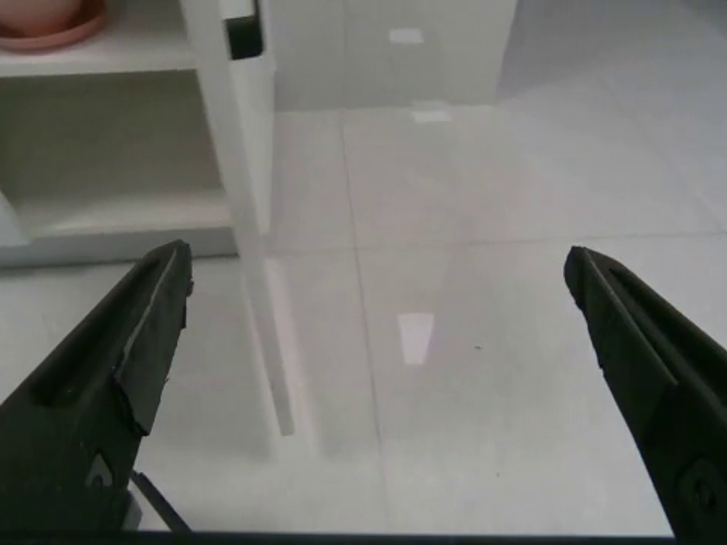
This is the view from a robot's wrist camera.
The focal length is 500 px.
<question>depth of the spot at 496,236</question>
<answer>38.8in</answer>
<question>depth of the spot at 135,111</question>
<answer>40.0in</answer>
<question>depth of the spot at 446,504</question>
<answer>26.7in</answer>
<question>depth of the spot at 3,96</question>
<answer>41.3in</answer>
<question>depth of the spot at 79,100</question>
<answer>40.9in</answer>
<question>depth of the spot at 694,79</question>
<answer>52.8in</answer>
